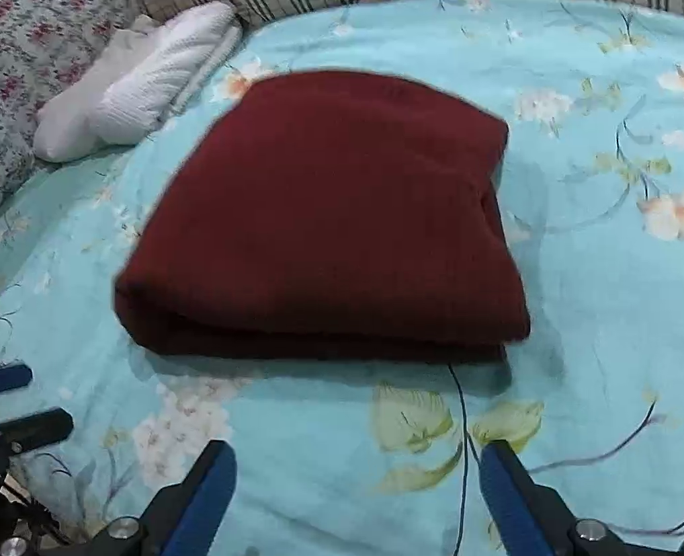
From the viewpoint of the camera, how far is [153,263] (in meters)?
0.22

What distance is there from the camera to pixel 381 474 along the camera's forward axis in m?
0.16

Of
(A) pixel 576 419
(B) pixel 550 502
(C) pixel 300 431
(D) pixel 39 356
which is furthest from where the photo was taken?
(D) pixel 39 356

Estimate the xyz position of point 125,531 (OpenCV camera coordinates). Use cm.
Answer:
(-4.6, 5.0, 6.5)

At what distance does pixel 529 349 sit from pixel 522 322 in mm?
30

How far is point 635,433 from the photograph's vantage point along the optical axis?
126 mm

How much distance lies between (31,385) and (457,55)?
1.756 feet

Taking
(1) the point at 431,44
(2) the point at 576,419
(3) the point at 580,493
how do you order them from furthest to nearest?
(1) the point at 431,44 > (2) the point at 576,419 > (3) the point at 580,493

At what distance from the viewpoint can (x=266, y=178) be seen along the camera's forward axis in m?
0.23

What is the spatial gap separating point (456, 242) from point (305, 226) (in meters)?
0.07

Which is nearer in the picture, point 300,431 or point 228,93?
point 300,431

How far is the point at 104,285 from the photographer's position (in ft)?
1.03

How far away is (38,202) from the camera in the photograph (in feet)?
1.67

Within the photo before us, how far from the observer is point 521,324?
159mm

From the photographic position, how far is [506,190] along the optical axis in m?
0.28

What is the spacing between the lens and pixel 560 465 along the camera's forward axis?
0.441ft

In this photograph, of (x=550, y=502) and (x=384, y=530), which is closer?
(x=550, y=502)

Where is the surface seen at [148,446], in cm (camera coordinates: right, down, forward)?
(-10.9, 9.0, 19.8)

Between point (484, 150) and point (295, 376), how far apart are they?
171mm

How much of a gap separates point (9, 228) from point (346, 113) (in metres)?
0.56

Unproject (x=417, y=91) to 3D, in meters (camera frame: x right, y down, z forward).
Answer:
(0.059, -0.153, 0.307)

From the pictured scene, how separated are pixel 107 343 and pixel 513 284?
26.5cm

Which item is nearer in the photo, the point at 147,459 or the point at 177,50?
the point at 147,459
